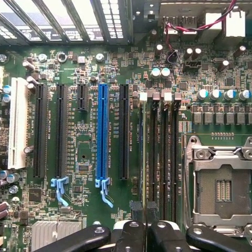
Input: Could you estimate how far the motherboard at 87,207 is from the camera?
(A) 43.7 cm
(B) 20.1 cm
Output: (B)
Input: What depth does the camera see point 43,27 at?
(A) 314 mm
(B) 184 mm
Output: (B)
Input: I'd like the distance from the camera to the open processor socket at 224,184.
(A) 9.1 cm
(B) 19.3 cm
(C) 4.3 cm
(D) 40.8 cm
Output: (B)
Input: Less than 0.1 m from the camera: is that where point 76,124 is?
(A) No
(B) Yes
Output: (A)
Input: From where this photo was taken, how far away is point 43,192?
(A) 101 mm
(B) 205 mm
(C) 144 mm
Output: (B)
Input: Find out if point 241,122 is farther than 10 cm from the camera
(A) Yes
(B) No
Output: (A)
